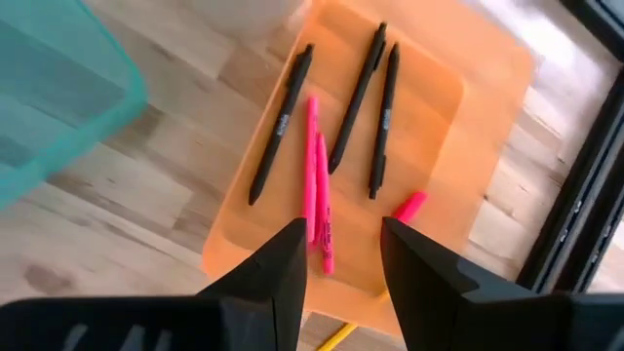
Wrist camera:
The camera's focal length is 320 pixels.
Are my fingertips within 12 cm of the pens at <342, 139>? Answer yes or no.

no

